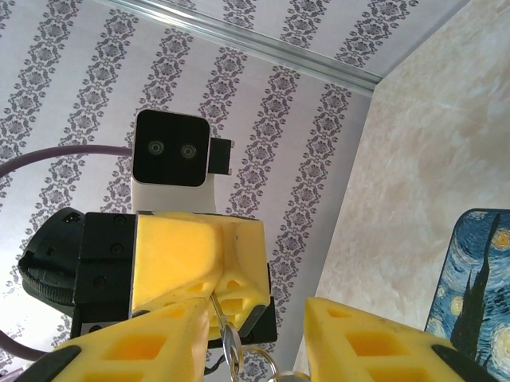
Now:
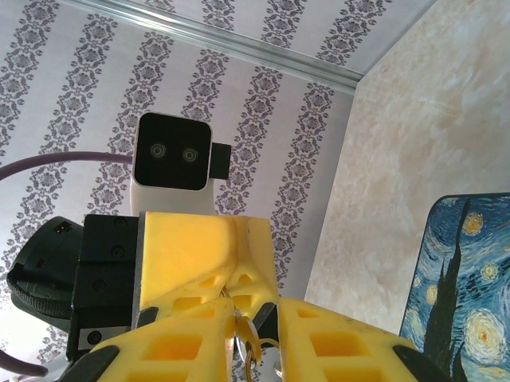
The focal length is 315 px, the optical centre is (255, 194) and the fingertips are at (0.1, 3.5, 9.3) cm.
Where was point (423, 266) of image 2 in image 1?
[448, 276]
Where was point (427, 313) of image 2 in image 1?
[451, 324]
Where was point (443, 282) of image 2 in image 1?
[469, 295]
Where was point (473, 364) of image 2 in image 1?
[500, 377]
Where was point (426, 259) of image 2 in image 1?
[451, 270]
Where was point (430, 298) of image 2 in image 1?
[455, 309]
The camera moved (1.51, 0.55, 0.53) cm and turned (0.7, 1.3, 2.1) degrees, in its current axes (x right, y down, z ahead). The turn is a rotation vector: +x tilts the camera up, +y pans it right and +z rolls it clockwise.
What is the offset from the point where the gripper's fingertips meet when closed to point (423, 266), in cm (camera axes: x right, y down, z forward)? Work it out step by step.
Match in image 1: (448, 276)
Lens distortion: small
Without the rotation = (448, 276) rotated by (-0.7, -1.3, -2.1) degrees = (442, 272)
Parallax in x = 442 - 423 = 19 px
Pixels from centre = 442 - 255 = 187 px
Depth = (focal length * move right - pixels from centre * move ahead) / parallax = (315 * 1.51 - 187 * 0.53) / 19 = (475.65 - 99.11) / 19 = 376.54 / 19 = 19.8 cm
Right of the camera ≈ 10.7 cm
Down from the camera ≈ 4.6 cm
From the fingertips = (right, down, depth) - fingertips = (10.7, 4.6, 19.8) - (0.1, 3.5, 9.3) = (10.6, 1.1, 10.5) cm
Between the fingers? no
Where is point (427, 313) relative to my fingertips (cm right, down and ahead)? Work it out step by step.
Match in image 1: (451, 324)
Lens distortion: small
Without the rotation = (451, 324) rotated by (-0.7, -1.3, -2.1) degrees = (447, 320)
Parallax in x = 447 - 427 = 20 px
Pixels from centre = 447 - 255 = 192 px
Depth = (focal length * move right - pixels from centre * move ahead) / parallax = (315 * 1.51 - 192 * 0.53) / 20 = (475.65 - 101.76) / 20 = 373.89 / 20 = 18.7 cm
Right of the camera ≈ 10.4 cm
Down from the camera ≈ 7.2 cm
From the fingertips = (right, down, depth) - fingertips = (10.4, 7.2, 18.7) - (0.1, 3.5, 9.3) = (10.3, 3.7, 9.4) cm
Between the fingers? no
